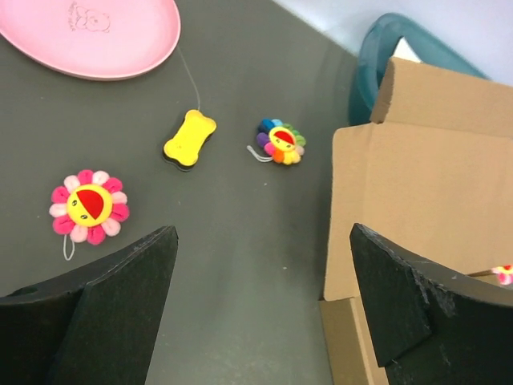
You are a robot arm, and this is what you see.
how far is the box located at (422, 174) off the gripper centerline, left or right? Roughly is fine.
177 millimetres to the right, roughly.
how far is the flower toy located at (280, 140) off the gripper centerline, left or right? Roughly is fine.
23 millimetres to the right, roughly.
How much reach is still needed along the approach axis to get level with the flower toy located at (280, 140)? Roughly is fine.
234 millimetres.
Camera distance of the box? Roughly is fine.
It's 345 millimetres away.
